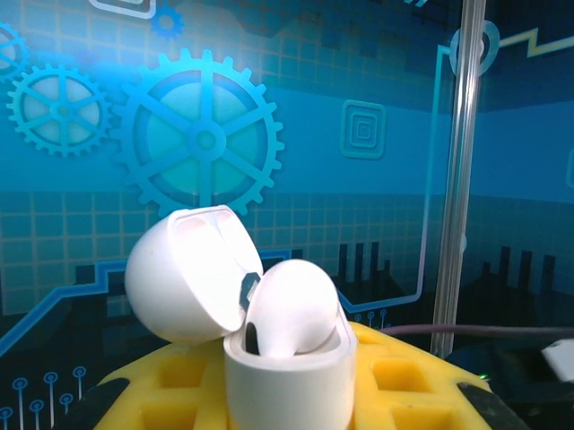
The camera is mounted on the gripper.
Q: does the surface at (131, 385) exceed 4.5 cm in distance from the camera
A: Yep
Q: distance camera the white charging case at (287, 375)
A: Approx. 4.9 cm
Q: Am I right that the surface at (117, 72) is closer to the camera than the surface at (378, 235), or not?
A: Yep
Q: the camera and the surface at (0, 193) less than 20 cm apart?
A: Nope
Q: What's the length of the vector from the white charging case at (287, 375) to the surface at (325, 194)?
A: Approx. 66.3 cm
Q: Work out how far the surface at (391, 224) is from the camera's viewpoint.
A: Approx. 79.1 cm
